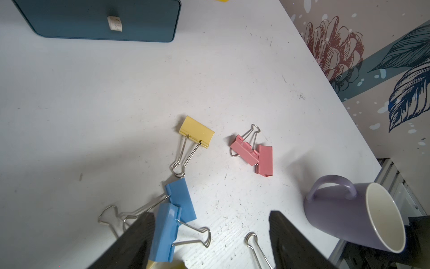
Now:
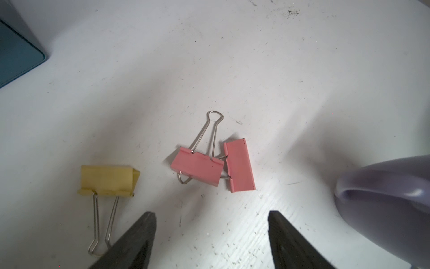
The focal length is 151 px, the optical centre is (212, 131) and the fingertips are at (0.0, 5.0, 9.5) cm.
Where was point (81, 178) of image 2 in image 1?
[183, 123]
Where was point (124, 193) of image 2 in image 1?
[204, 144]
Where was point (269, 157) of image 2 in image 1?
[277, 165]
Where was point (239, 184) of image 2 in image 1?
[263, 170]
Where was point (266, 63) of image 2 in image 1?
[284, 115]
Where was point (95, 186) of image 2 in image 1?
[189, 132]
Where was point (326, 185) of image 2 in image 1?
[301, 194]
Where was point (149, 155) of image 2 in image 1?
[216, 131]
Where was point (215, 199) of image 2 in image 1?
[246, 173]
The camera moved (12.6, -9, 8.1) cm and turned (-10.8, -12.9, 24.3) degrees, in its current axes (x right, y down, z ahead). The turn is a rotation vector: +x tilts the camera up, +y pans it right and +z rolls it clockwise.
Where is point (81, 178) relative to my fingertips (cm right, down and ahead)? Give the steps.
Match in image 1: (183, 123)
Lens distortion: small
Without the rotation = (183, 123) rotated by (10.8, 12.9, -24.3) degrees = (209, 101)
Shift in x = 209 − 81 = 128 px
Pixels from centre = 209 − 212 = -3 px
Depth = (focal length × move right − pixels from centre × move ahead) ÷ shift = (151 × 12.6 − (-3) × 8.1) ÷ 128 = (1902.6 − (-24.3)) ÷ 128 = 1926.9 ÷ 128 = 15.1 cm
Right of the camera ≈ -13.1 cm
Down from the camera ≈ 4.4 cm
From the fingertips = (right, down, depth) − fingertips = (-13.1, 4.4, 15.1) − (0.0, 5.0, 9.5) = (-13.1, -0.6, 5.6) cm
Between the fingers? no
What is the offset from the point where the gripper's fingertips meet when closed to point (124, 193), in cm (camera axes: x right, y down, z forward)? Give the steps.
Match in image 1: (204, 144)
Lens distortion: small
Without the rotation = (204, 144) rotated by (10.8, 12.9, -24.3) degrees = (237, 111)
Shift in x = 237 − 124 = 113 px
Pixels from centre = 237 − 212 = 25 px
Depth = (focal length × move right − pixels from centre × move ahead) ÷ shift = (151 × 12.6 − 25 × 8.1) ÷ 113 = (1902.6 − 202.5) ÷ 113 = 1700.1 ÷ 113 = 15.0 cm
Right of the camera ≈ -8.7 cm
Down from the camera ≈ 5.7 cm
From the fingertips = (right, down, depth) − fingertips = (-8.7, 5.7, 15.0) − (0.0, 5.0, 9.5) = (-8.7, 0.7, 5.5) cm
Between the fingers? no
